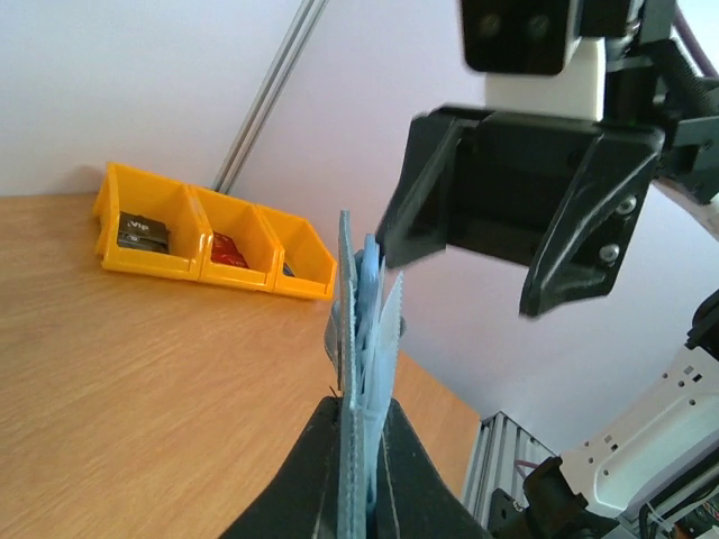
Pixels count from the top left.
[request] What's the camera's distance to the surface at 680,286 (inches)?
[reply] roughly 26.8 inches
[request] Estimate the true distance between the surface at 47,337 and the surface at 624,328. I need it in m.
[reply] roughly 0.807 meters
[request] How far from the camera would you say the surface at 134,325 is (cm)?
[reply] roughly 51.3 centimeters
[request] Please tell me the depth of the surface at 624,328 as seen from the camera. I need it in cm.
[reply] roughly 72.3 centimeters
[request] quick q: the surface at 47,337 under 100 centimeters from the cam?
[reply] yes
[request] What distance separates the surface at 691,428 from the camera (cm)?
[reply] roughly 40.8 centimeters
